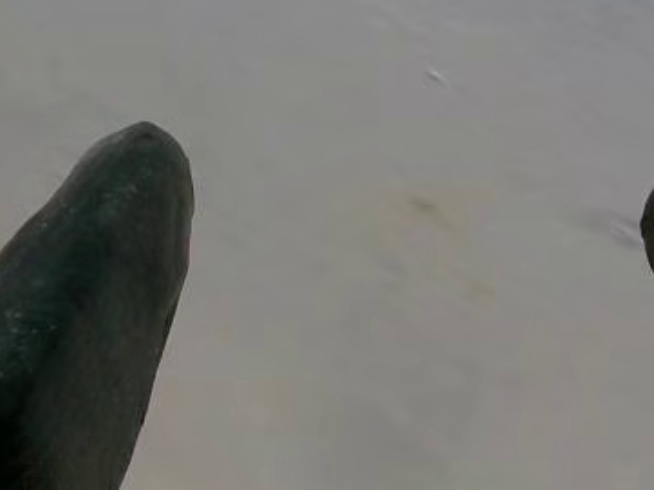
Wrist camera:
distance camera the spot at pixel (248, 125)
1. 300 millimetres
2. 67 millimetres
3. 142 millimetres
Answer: 1. 300 millimetres
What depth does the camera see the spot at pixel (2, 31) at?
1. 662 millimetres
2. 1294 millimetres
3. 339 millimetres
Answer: 3. 339 millimetres
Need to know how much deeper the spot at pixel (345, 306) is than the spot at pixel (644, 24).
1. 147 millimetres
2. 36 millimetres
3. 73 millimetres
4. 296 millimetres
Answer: 1. 147 millimetres
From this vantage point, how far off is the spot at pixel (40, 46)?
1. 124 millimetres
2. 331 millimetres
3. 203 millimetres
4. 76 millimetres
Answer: 2. 331 millimetres
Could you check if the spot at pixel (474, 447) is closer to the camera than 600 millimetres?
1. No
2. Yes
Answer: 2. Yes
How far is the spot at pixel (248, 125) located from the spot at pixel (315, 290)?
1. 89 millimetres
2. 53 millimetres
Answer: 1. 89 millimetres
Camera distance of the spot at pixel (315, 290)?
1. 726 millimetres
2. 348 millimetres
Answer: 2. 348 millimetres
